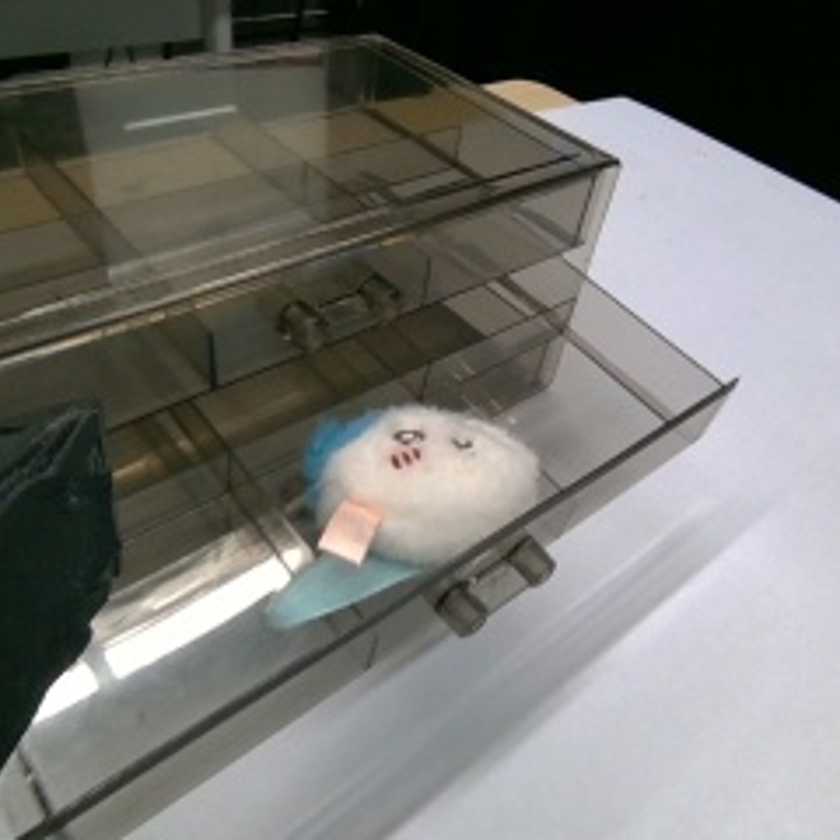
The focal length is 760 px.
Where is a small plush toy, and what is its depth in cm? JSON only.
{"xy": [421, 474], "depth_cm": 18.3}
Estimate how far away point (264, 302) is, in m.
0.19
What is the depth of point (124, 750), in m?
0.20
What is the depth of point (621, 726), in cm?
22.1
